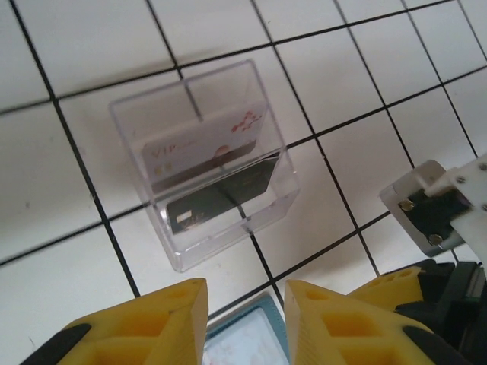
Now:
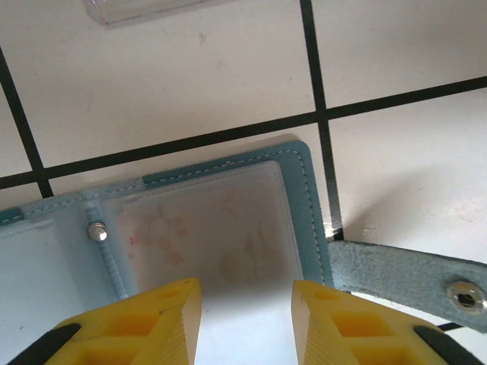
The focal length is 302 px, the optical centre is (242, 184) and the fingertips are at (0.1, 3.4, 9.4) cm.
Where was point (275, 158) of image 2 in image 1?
[260, 306]
